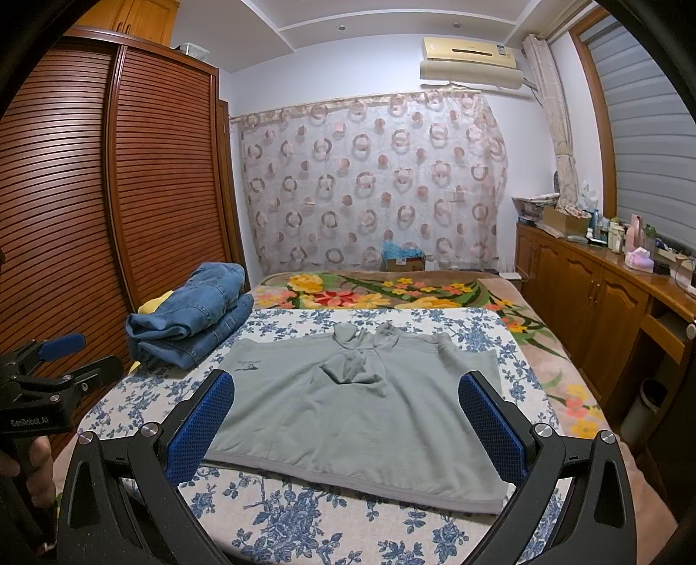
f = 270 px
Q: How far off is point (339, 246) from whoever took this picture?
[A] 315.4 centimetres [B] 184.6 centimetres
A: B
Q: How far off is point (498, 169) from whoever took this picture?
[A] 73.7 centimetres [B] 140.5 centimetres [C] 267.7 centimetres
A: B
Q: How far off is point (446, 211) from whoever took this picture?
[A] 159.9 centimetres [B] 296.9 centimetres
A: A
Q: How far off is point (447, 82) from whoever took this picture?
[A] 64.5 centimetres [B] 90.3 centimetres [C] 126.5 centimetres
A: C
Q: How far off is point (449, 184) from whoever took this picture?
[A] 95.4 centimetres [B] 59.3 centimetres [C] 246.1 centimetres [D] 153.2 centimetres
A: D
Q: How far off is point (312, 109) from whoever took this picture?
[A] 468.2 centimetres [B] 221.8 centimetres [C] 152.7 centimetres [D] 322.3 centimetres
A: C
